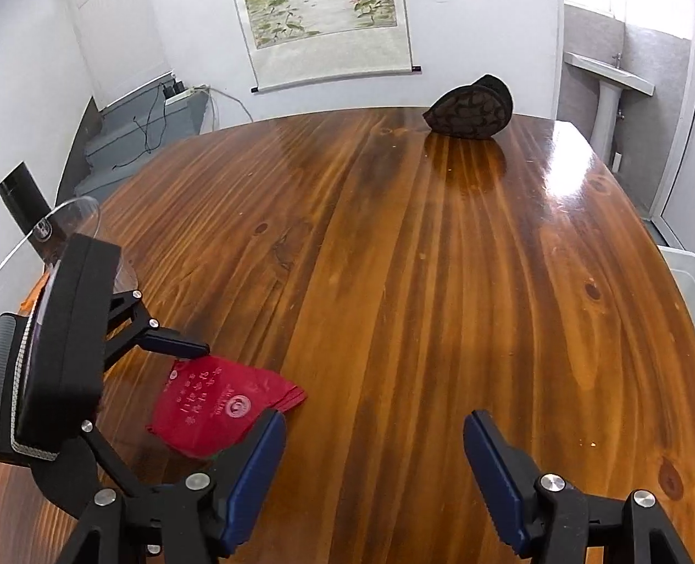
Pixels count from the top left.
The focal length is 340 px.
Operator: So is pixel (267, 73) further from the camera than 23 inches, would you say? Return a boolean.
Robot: true
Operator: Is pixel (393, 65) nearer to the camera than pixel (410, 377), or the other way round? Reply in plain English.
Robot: Closer: pixel (410, 377)
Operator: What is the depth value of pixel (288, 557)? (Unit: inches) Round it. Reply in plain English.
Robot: 6 inches from the camera.
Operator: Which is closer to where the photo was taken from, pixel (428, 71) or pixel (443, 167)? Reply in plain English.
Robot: Should be pixel (443, 167).
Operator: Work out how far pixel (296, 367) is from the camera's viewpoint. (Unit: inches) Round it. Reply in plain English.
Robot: About 9 inches.
